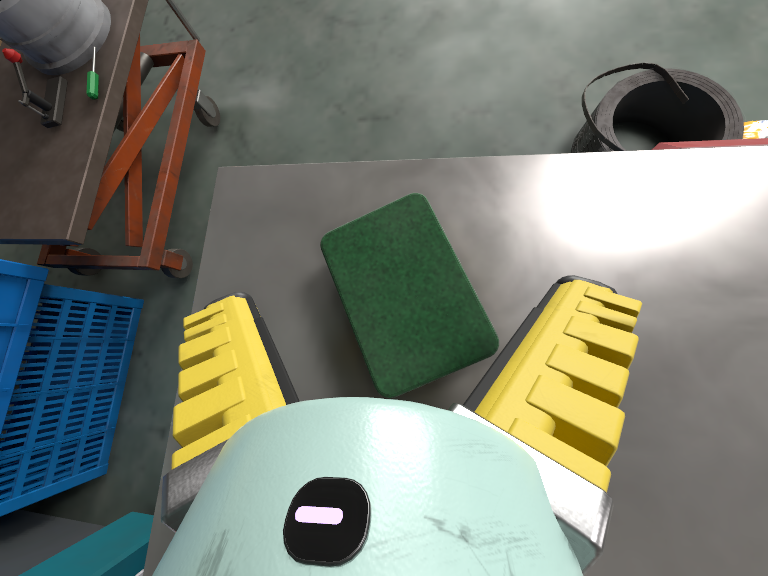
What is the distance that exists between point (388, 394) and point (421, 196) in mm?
104

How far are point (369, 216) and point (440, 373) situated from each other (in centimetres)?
9.0

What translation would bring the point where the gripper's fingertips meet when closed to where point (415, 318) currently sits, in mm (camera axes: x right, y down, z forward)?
(11, 4, 25)

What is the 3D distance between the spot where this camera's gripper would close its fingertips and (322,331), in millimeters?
80

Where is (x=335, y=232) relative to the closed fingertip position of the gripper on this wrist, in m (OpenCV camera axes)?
(-0.032, -0.042, 0.041)

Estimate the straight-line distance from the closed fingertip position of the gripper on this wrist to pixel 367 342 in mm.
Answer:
34

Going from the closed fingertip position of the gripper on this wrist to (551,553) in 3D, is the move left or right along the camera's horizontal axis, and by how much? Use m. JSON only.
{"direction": "right", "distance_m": 0.016}

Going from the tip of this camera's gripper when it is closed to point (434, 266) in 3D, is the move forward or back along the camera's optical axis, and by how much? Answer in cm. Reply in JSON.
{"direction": "forward", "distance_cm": 2.9}

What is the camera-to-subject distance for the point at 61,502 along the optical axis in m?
1.069

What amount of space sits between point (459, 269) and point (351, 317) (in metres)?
0.060

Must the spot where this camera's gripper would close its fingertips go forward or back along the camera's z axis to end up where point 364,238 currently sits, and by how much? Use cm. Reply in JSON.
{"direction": "forward", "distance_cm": 3.8}

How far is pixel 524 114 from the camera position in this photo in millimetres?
1094

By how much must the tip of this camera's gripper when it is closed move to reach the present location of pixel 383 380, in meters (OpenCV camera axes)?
(-0.005, 0.034, 0.022)

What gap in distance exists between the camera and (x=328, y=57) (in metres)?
1.287

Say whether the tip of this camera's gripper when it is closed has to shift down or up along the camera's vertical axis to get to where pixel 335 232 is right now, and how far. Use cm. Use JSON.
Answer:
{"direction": "up", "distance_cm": 4.2}

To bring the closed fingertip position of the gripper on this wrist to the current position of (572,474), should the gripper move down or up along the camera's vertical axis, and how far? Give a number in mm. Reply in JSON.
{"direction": "down", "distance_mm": 19}

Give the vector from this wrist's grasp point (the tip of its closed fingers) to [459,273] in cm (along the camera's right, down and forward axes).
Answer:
(3.3, -1.8, 2.6)

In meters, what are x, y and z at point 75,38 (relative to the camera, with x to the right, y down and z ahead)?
(-0.911, -0.737, 0.846)

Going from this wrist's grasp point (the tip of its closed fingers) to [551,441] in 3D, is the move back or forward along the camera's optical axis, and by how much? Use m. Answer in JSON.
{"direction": "back", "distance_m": 0.065}

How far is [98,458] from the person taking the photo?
104.4cm
